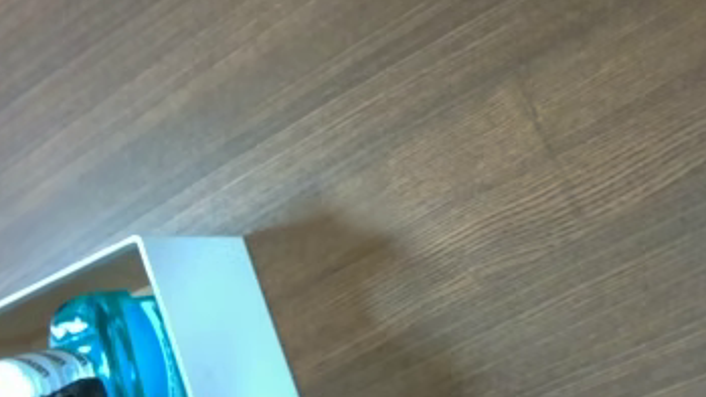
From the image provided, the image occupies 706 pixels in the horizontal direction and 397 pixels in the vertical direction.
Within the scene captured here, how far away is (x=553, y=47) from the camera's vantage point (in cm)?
37.9

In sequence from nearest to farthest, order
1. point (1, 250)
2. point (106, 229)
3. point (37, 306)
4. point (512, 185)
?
point (512, 185), point (37, 306), point (106, 229), point (1, 250)

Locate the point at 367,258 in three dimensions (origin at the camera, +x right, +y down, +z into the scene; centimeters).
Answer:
(1.1, 3.7, 41.5)

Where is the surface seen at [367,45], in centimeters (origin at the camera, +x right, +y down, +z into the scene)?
(1.0, -9.9, 42.5)

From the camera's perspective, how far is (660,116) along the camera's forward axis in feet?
1.161

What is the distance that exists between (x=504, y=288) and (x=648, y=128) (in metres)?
0.125

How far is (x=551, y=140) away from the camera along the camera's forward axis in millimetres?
376

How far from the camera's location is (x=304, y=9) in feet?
1.454

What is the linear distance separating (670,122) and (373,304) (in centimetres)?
20.8

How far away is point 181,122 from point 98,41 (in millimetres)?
97

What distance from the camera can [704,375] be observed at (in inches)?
13.26

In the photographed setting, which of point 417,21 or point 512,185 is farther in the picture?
point 417,21

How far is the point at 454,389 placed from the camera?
389 mm

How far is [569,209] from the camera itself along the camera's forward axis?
37.0 centimetres

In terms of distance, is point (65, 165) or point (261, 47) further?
point (65, 165)

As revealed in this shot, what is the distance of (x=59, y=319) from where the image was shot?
32.6 centimetres

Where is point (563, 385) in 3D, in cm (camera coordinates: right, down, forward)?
(12.0, 10.7, 36.5)

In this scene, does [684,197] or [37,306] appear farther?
[37,306]

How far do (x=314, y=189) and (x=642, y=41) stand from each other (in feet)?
0.726

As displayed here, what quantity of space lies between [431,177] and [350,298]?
9.1 cm

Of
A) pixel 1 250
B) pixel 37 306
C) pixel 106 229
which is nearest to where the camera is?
pixel 37 306

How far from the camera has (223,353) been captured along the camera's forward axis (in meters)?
0.371

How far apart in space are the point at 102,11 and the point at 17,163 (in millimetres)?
129
